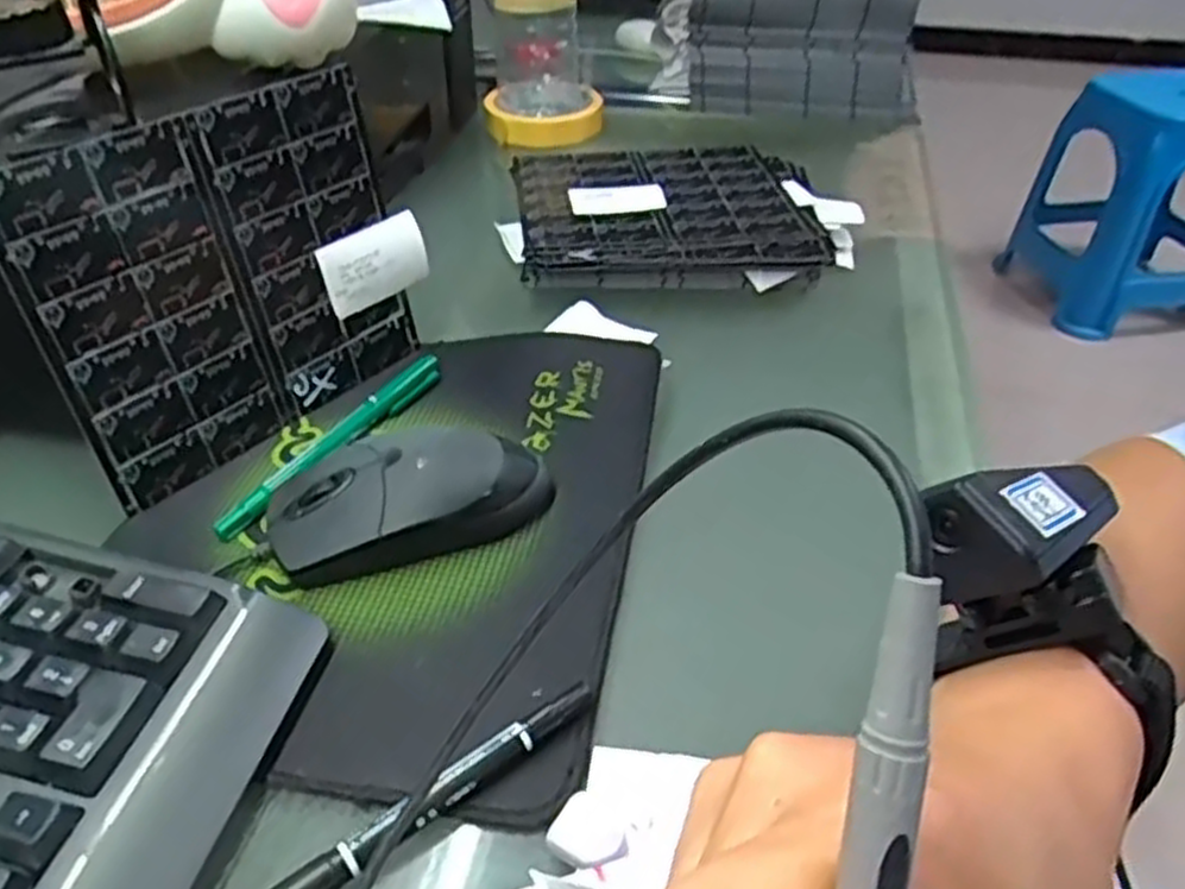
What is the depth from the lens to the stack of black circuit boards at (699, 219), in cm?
56.3
